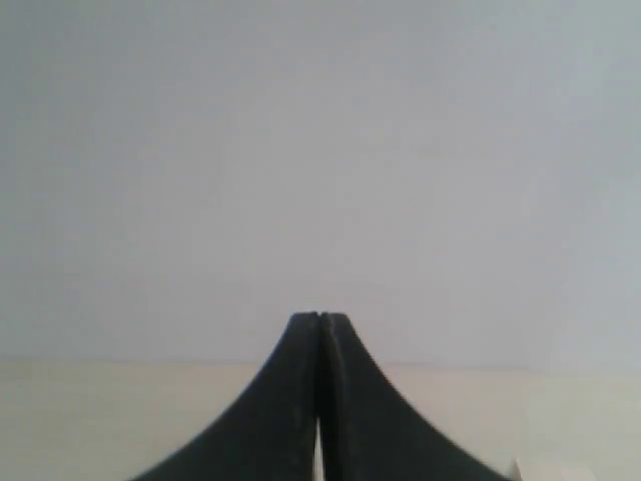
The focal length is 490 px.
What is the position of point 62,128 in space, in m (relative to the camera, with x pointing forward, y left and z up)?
(0.562, 0.289, 0.101)

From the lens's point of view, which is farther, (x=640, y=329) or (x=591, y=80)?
(x=640, y=329)

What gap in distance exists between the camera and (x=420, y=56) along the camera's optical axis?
1.859 ft

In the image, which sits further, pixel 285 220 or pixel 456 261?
pixel 456 261

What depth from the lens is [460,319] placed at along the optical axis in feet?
2.360

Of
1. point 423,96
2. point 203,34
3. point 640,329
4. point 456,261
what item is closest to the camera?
point 203,34

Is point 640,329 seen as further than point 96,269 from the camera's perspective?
Yes

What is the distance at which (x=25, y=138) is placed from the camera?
1.842 feet

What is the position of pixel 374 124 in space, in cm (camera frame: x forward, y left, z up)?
(59.1, -6.6, 11.2)

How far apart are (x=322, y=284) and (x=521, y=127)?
32.4cm

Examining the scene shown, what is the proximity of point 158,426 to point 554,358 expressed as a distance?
581 millimetres

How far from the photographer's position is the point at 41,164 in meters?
0.573

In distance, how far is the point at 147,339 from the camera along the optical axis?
0.680m

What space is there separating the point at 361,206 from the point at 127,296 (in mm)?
327

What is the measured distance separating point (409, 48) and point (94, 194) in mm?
405

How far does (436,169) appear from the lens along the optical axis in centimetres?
62.2

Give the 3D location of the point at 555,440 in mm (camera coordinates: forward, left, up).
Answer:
(639, -303, -285)

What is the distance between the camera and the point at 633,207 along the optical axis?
2.212 feet

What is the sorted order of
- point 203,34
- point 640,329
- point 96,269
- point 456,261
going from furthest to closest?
point 640,329, point 456,261, point 96,269, point 203,34

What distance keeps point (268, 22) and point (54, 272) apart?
0.404 metres

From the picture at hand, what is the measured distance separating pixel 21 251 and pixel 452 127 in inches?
21.53

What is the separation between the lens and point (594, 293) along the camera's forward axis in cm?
72.7

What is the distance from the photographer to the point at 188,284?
25.66 inches
